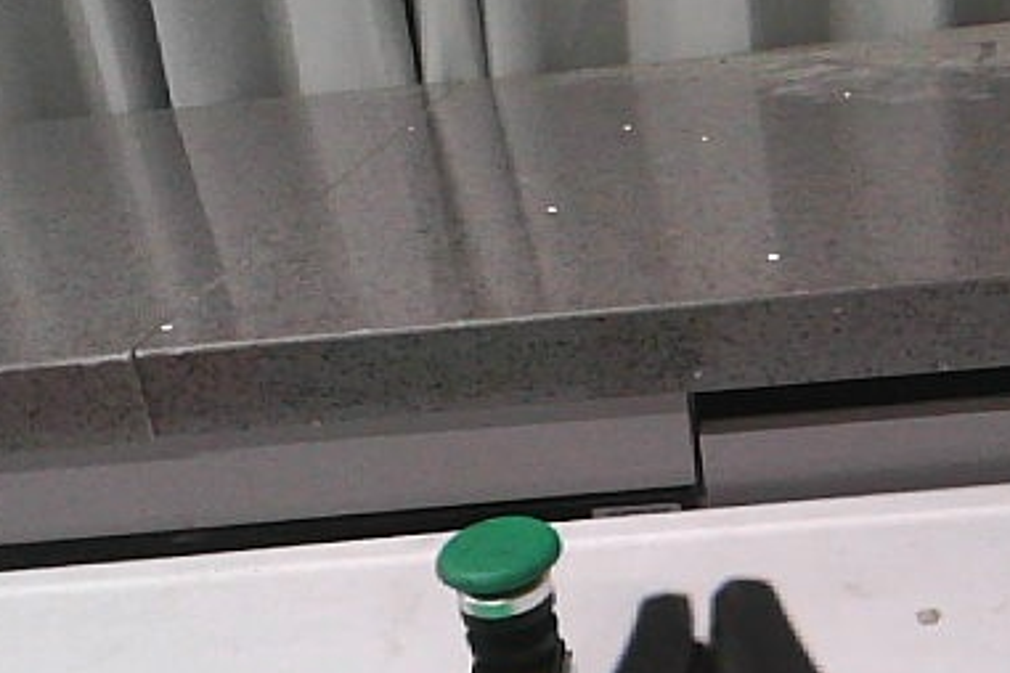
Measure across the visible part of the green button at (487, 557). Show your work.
Physical span ≈ 3.7 cm
Endpoints: (438, 557), (558, 557)
Span in pixels = 558 − 438 = 120 px
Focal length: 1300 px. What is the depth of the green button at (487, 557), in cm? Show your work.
Depth = focal length × physical span ÷ span in pixels = 1300 × 3.7 ÷ 120 = 40.1 cm
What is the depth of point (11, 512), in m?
0.584
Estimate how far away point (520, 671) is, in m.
0.400
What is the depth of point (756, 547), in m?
0.534
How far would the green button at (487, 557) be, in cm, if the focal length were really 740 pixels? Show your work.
Depth = focal length × physical span ÷ span in pixels = 740 × 3.7 ÷ 120 = 22.8 cm
